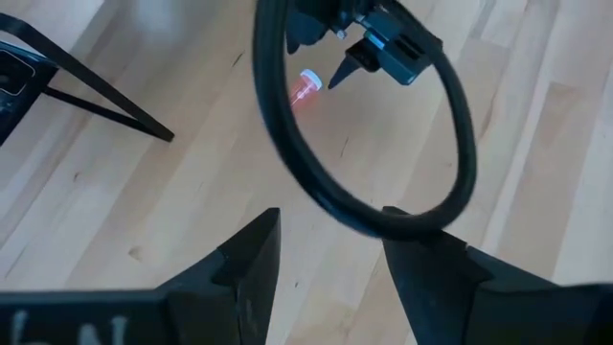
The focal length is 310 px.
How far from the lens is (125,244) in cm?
32.3

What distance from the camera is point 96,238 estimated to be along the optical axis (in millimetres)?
329

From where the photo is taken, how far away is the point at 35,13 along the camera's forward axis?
0.756 feet

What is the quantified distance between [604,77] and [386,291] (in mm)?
313

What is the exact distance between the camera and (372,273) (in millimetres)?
287

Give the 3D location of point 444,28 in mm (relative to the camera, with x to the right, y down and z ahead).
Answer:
(161, -166, 354)

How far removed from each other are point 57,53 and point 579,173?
44.6 centimetres

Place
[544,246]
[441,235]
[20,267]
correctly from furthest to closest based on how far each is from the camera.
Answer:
[20,267] > [544,246] > [441,235]

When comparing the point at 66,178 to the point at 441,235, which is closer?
the point at 441,235

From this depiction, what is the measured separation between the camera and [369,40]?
24.9 cm

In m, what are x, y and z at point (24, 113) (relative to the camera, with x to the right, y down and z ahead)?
(-0.359, -0.074, 0.391)

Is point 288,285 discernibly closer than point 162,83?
Yes

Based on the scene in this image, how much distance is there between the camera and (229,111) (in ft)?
1.166

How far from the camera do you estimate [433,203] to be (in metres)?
0.299

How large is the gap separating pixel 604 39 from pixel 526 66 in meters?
0.085

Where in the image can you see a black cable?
(464,125)

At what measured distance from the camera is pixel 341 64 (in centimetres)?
28.2

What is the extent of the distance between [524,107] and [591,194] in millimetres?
100
